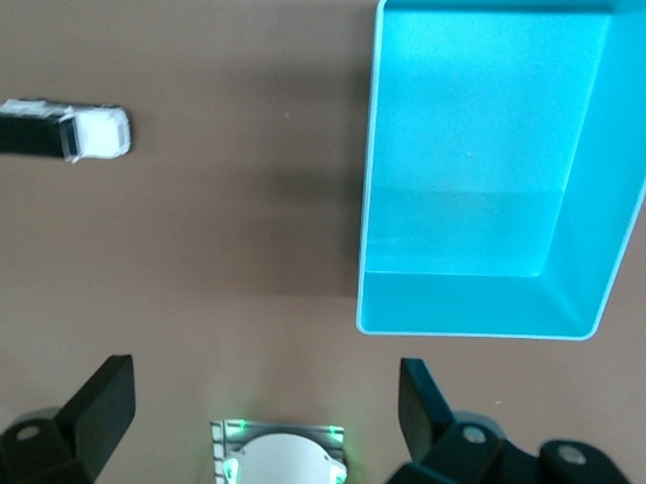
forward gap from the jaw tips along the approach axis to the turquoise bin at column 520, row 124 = 0.314 m
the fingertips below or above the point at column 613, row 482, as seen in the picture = above
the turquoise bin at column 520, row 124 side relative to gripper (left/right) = right
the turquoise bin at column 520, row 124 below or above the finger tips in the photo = above
